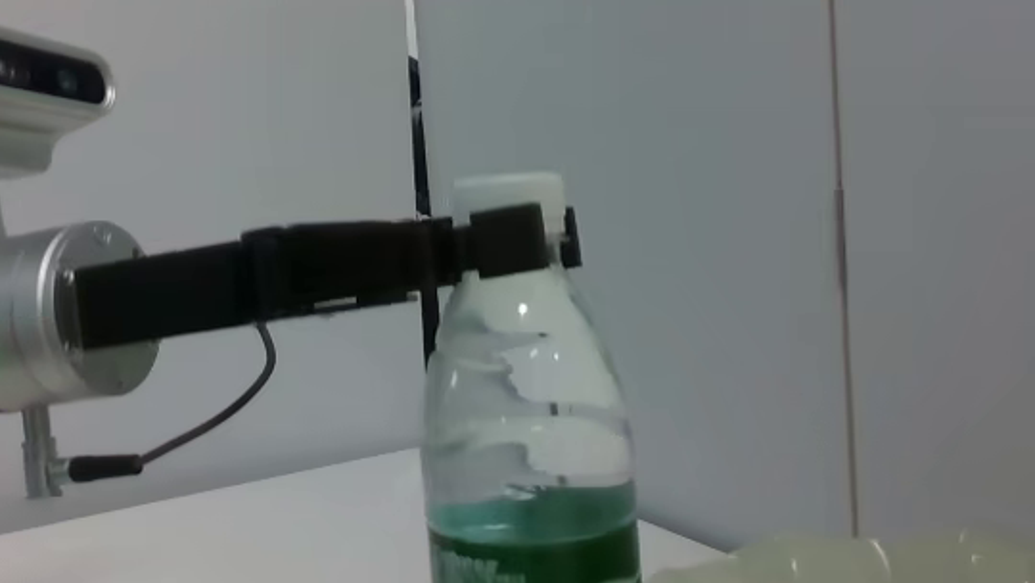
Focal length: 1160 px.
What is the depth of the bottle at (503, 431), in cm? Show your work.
Actual size ~ 5.5 cm
Edge pixels: (424, 437), (628, 424)
Size in the image = sqrt((628 - 424)**2 + (437 - 424)**2) = 204 px
Depth = focal length * actual size / size in the image = 1160 * 5.5 / 204 = 31.3 cm
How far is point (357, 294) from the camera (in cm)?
31.0
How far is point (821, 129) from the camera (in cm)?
56.4
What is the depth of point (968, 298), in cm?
50.4
